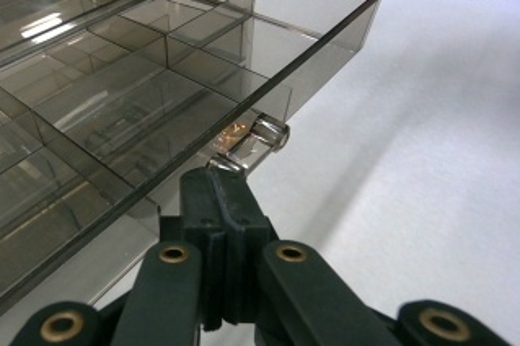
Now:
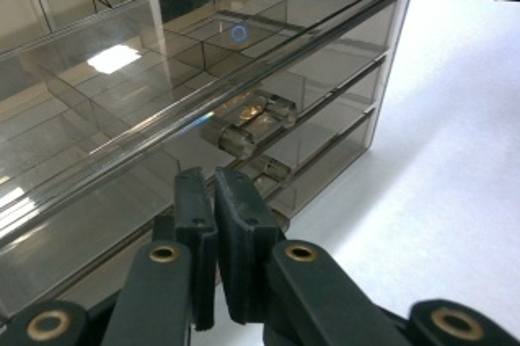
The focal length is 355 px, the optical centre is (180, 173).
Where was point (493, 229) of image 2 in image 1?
[332, 167]
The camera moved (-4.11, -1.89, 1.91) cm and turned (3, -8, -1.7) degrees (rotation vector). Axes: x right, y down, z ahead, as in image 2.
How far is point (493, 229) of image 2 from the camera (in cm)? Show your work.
Same point in image 1: (332, 167)
Lens distortion: small
Corrected for the turn = (332, 167) rotated by (-3, 8, 1.7) degrees = (395, 191)
Parallax in x = 395 - 493 = -98 px
Pixels from centre = 395 - 180 = 215 px
Depth = (focal length * move right - pixels from centre * move ahead) / parallax = (355 * (-4.11) - 215 * 1.91) / (-98) = (-1459.05 - 410.65) / (-98) = -1869.7 / (-98) = 19.1 cm
